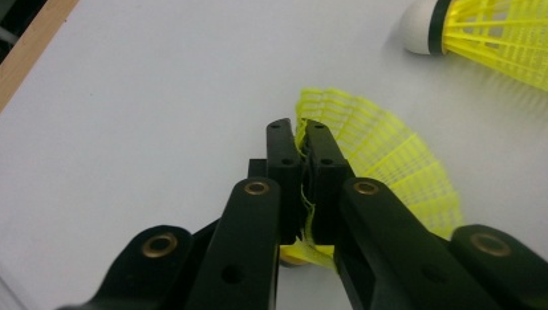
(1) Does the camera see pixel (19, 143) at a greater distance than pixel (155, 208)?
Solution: Yes
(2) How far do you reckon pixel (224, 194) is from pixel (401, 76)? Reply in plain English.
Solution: The direct distance between pixel (224, 194) and pixel (401, 76) works out to 117 mm.
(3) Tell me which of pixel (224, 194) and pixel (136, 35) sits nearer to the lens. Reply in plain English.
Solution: In this photo, of pixel (224, 194) and pixel (136, 35), the one closer to the camera is pixel (224, 194).
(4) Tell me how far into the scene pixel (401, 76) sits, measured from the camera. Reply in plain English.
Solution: From the lens, pixel (401, 76) is about 154 mm away.
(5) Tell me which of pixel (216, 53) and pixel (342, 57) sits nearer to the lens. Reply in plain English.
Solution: In the depth comparison of pixel (216, 53) and pixel (342, 57), the closer one is pixel (342, 57).
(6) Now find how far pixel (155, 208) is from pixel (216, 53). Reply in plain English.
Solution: The straight-line distance between pixel (216, 53) and pixel (155, 208) is 111 mm.
